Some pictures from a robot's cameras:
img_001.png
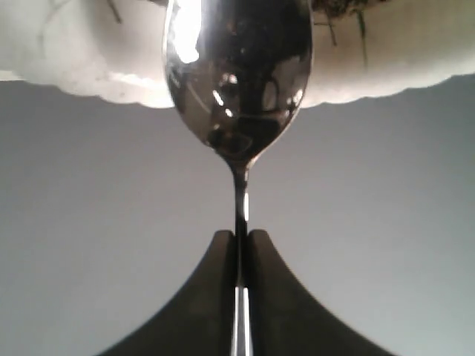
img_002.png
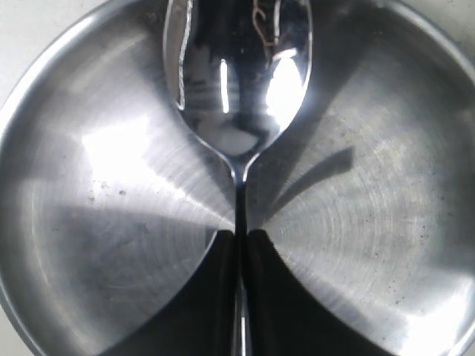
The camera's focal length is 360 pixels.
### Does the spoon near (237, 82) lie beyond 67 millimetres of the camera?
yes

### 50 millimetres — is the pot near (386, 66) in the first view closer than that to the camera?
no

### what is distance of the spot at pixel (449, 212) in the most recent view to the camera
142 millimetres

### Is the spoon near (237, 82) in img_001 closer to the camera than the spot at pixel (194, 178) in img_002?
yes

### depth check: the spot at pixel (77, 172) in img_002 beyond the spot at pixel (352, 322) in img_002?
no

